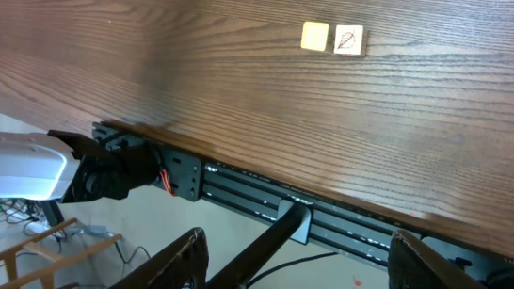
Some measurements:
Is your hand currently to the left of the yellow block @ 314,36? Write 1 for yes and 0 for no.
1
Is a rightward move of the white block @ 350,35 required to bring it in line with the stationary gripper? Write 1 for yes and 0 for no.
0
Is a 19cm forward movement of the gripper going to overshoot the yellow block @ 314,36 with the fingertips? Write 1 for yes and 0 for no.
0
